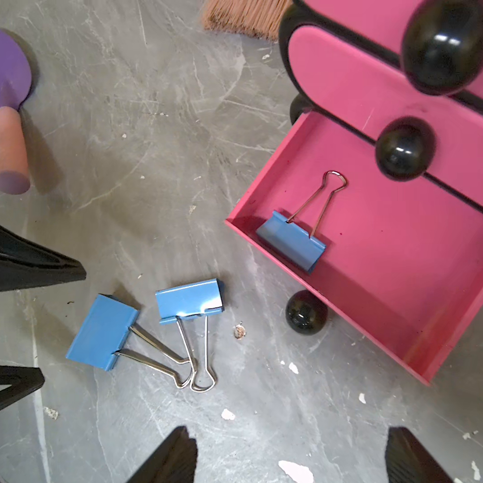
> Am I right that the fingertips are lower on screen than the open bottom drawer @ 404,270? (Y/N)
Y
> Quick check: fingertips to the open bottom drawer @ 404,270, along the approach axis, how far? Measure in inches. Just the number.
5.8
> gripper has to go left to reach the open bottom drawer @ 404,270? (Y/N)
N
